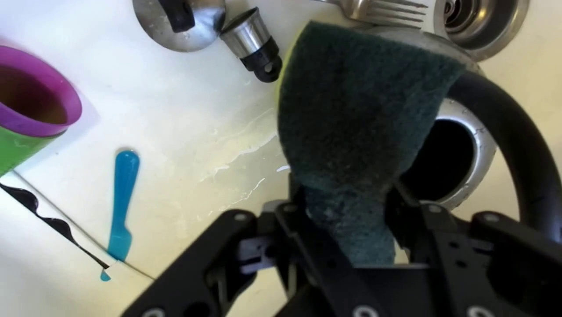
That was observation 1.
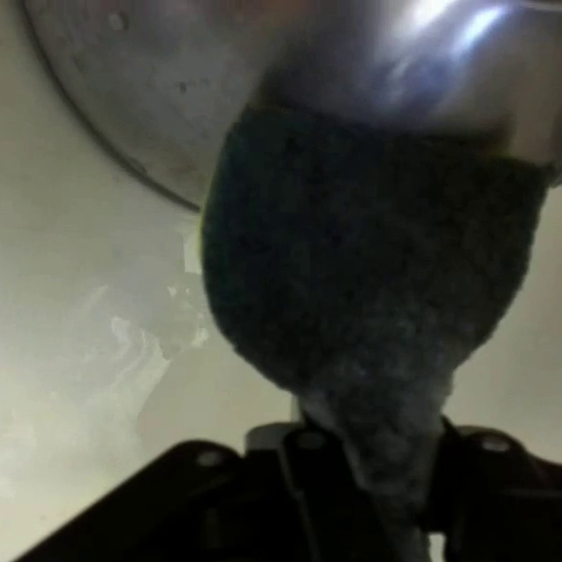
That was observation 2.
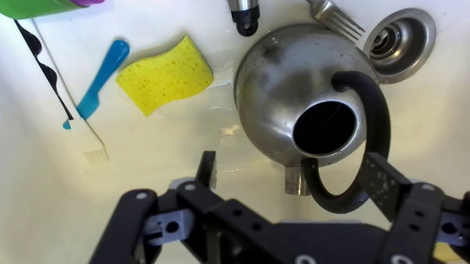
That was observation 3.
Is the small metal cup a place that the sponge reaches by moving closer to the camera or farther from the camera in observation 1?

Farther.

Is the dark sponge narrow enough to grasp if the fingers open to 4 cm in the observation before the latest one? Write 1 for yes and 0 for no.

0

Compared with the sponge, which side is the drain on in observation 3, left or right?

Right.

